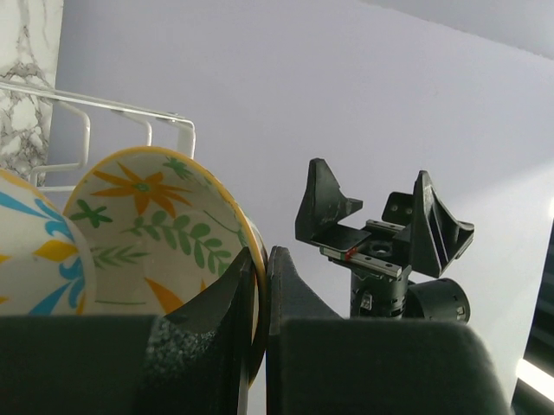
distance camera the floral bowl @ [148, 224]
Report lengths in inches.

approximately 7 in

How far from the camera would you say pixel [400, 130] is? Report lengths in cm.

approximately 63 cm

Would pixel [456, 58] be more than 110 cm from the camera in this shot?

nope

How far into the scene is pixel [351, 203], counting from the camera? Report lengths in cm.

approximately 37 cm

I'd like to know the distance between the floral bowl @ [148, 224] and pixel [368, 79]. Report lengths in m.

approximately 0.55 m

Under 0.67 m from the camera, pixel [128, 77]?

yep

